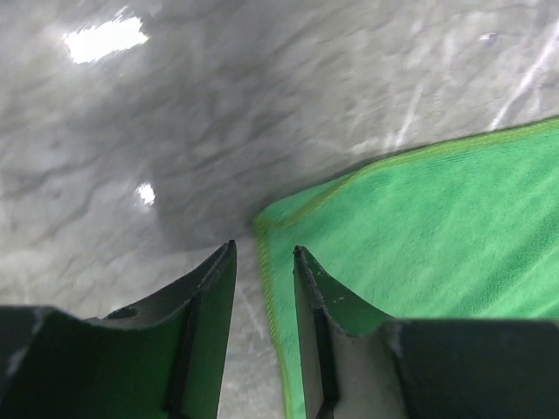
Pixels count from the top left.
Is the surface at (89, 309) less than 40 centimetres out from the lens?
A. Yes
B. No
A
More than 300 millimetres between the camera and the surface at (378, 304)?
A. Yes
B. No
B
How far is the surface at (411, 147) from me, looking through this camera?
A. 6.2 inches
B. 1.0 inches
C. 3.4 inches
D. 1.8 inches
A
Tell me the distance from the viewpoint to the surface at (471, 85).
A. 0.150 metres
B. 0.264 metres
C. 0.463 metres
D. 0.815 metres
A
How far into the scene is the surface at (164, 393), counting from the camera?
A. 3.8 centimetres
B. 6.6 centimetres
B
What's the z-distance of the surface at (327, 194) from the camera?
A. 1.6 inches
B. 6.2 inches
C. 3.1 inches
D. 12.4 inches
B
